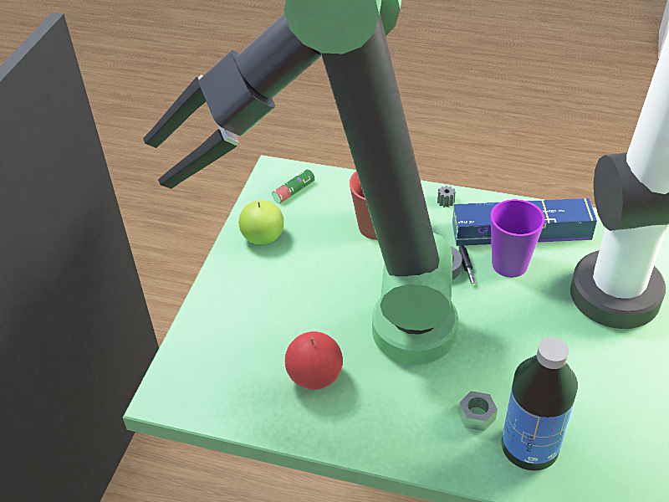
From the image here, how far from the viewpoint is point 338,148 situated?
2464 mm

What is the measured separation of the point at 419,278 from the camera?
0.982 meters

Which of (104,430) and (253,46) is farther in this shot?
(104,430)

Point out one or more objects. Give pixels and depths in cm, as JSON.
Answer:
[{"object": "nut", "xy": [482, 403], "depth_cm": 101.5}, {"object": "gear", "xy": [446, 196], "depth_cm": 125.4}]

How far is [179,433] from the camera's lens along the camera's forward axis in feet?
3.349

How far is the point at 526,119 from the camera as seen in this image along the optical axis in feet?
8.309

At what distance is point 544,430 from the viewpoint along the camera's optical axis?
904 millimetres

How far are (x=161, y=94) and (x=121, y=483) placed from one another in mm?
1341

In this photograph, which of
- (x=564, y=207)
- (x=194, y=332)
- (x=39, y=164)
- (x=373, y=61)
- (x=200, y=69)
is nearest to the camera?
(x=373, y=61)

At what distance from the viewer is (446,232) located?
1233 mm

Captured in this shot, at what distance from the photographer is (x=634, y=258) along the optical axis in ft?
3.408

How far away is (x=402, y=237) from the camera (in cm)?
94.4

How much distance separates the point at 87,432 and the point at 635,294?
1.027 meters

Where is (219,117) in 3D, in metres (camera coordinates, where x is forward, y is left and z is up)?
(0.879, 0.117, 0.136)

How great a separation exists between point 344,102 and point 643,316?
20.02 inches

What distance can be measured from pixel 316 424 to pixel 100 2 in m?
2.479

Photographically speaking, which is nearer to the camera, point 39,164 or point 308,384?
point 308,384

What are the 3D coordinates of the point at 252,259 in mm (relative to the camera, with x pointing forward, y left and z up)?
(1206, 114, -12)
